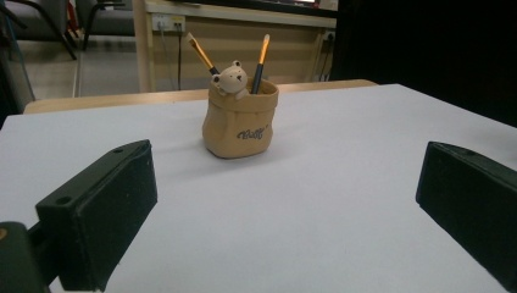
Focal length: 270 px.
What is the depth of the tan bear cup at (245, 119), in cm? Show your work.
True size ≈ 7.2 cm
Edges: (207, 113), (271, 123)
Size in the image = √((271 − 207)² + (123 − 113)²) = 65 px
Depth = focal length × true size / size in the image = 270 × 7.2 / 65 = 29.9 cm
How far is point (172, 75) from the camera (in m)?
1.59
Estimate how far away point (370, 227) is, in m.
0.24
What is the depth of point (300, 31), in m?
1.81
